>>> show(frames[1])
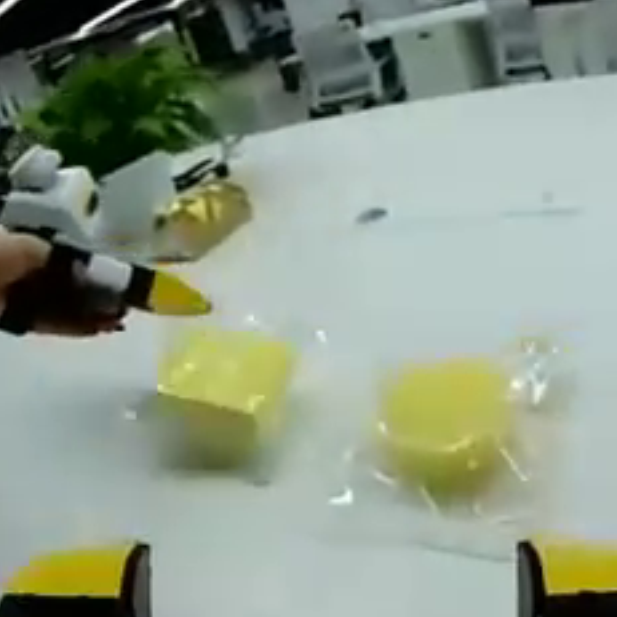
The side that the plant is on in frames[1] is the left.
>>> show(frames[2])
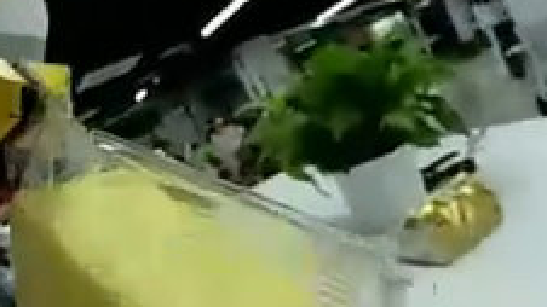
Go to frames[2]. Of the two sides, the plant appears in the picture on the right.
